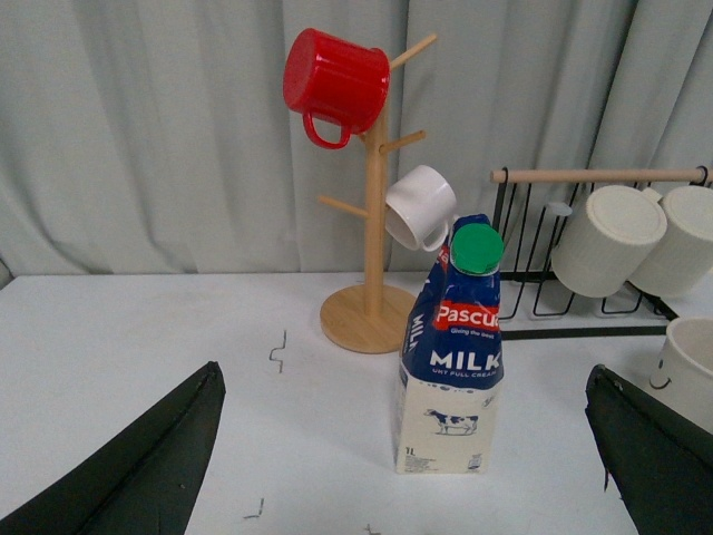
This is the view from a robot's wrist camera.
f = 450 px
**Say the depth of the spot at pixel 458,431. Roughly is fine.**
Approximately 13 inches.

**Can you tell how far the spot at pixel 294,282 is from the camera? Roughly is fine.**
Approximately 24 inches.

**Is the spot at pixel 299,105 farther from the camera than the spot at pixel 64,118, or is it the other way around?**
The spot at pixel 64,118.

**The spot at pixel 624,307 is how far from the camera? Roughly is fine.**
Approximately 22 inches.

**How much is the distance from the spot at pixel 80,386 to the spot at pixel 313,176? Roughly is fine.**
Approximately 13 inches.

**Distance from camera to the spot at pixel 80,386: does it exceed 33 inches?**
No.

